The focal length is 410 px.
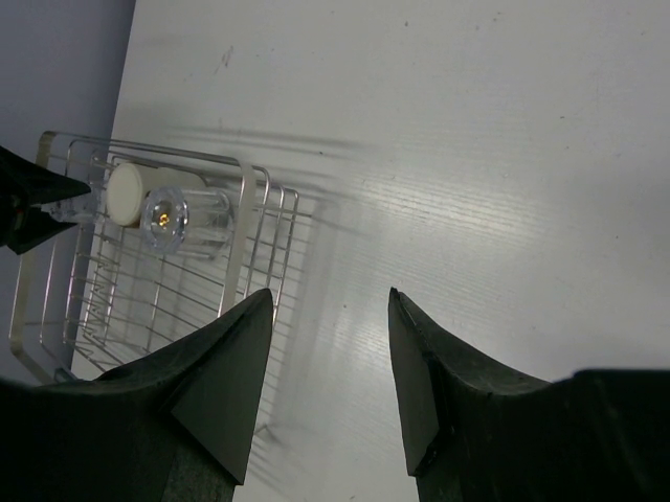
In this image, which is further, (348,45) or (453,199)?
(348,45)

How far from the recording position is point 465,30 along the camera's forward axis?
0.346 m

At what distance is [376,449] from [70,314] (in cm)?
60.3

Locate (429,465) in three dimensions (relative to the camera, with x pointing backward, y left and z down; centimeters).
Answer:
(-7.6, -1.6, 4.1)

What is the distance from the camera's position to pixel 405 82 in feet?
1.228

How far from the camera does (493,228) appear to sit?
32.6 cm

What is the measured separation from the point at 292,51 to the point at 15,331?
1.708 ft

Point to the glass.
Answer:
(179, 214)

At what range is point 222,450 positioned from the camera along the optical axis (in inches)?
3.59

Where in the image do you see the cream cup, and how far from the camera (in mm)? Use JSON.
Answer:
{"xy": [127, 192], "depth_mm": 412}

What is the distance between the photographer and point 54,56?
0.607m

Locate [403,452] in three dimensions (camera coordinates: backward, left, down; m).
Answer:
(-0.358, -0.053, 0.179)

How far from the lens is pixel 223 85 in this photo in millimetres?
512

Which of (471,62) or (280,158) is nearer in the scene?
(471,62)

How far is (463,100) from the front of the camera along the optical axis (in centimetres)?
34.4

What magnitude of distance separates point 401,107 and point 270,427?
1.168 ft

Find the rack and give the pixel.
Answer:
[252, 224]

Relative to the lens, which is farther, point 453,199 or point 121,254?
point 121,254

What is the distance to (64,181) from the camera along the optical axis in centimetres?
50.0

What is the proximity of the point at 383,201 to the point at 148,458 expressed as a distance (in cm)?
33.6
